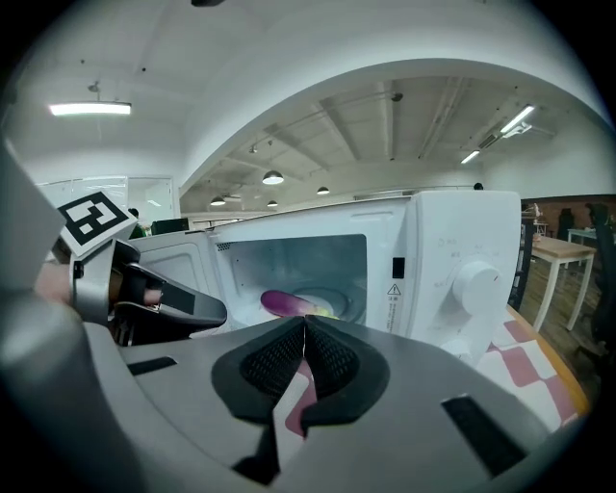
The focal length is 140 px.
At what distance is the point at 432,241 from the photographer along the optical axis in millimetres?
88

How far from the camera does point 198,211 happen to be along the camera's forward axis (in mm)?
4062

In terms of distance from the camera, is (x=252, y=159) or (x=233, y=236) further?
(x=252, y=159)

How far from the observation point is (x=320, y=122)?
2.92 metres

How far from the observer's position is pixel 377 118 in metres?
2.67

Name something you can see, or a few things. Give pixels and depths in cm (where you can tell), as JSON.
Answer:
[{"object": "eggplant", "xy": [286, 304], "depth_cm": 26.1}, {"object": "open microwave", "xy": [452, 259]}, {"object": "wooden table", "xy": [559, 253]}, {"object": "control knob", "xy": [474, 286]}]

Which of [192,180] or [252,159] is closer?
[192,180]

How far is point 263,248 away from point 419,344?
417 mm

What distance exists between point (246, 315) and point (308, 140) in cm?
449.1

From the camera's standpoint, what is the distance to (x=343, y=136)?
3468mm

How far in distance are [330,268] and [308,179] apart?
19.182 ft

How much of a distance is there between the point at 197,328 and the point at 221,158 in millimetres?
2599

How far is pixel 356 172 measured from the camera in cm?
494.0

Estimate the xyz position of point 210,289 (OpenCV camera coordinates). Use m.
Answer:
(-0.200, 0.092, 0.262)

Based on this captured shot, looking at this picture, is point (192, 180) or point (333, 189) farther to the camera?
point (333, 189)

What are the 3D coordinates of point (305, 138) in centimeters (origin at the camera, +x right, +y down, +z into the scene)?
(-3.3, -293.8, 346.9)

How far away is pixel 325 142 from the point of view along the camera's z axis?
3703 millimetres

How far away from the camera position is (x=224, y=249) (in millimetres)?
290
